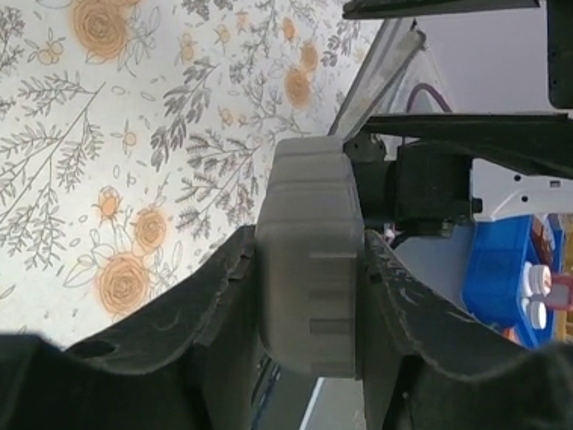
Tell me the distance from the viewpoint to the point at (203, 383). around 69 mm
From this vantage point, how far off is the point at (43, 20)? around 355 mm
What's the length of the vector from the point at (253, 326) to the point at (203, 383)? around 54 mm
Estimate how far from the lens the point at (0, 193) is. around 337 mm
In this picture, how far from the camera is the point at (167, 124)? around 433 mm
